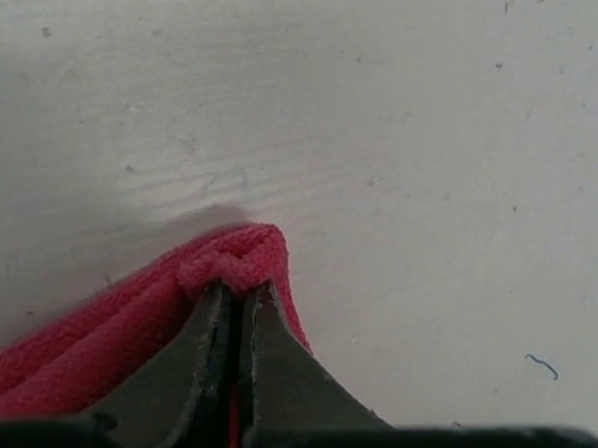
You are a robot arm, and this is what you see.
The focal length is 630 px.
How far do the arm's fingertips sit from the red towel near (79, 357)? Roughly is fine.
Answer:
About 0.04 m
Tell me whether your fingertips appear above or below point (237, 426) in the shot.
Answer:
Above
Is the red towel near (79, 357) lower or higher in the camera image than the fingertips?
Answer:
Lower
